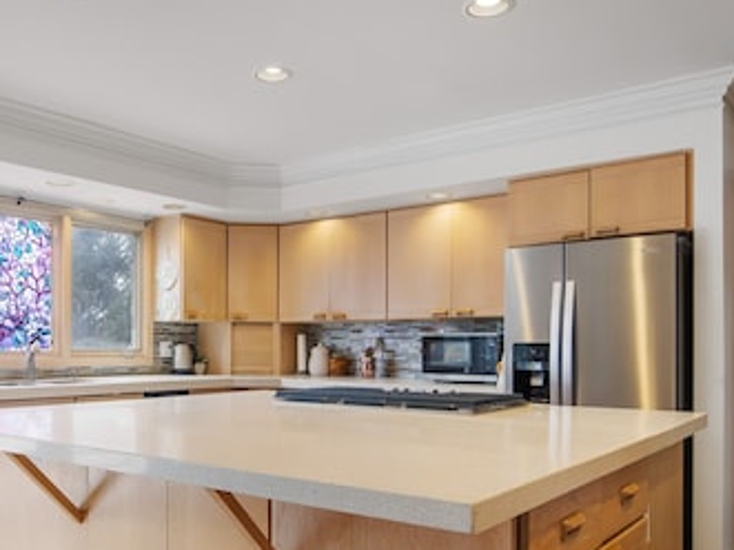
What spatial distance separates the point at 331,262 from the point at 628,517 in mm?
3473

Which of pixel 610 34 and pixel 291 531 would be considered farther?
pixel 610 34

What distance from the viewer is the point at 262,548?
148 cm

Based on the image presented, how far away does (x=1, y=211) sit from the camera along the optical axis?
428 centimetres

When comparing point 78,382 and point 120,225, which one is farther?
point 120,225

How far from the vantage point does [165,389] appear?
444 cm

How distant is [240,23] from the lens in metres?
2.80

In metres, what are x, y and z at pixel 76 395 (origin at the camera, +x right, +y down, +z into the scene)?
(-1.64, 0.68, 3.80)

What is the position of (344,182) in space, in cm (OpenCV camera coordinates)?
(-17, -60, 483)

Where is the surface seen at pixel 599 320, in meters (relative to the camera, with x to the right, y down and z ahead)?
(1.13, 0.24, 3.67)

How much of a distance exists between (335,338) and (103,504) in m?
3.70

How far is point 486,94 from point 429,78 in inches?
14.9

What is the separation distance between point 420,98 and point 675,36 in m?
1.15

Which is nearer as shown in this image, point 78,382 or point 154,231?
point 78,382

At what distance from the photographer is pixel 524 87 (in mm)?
3633

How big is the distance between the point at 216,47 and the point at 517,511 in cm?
250

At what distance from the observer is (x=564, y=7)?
9.24 ft

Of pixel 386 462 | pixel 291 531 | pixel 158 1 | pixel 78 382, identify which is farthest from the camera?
pixel 78 382

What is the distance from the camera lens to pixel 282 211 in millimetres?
5148

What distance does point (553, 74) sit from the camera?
3.48 meters

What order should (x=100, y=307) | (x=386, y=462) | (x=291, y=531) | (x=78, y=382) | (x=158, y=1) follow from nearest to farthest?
1. (x=386, y=462)
2. (x=291, y=531)
3. (x=158, y=1)
4. (x=78, y=382)
5. (x=100, y=307)

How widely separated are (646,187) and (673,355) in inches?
33.6

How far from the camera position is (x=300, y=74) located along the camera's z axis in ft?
11.0
